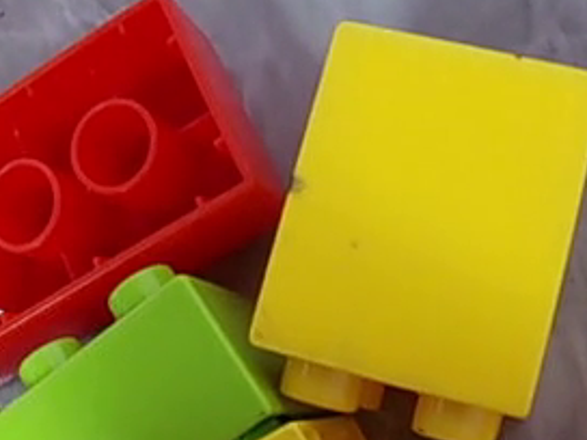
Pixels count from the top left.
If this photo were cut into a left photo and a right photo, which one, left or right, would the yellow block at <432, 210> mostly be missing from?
left
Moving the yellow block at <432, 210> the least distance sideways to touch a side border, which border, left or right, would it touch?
right
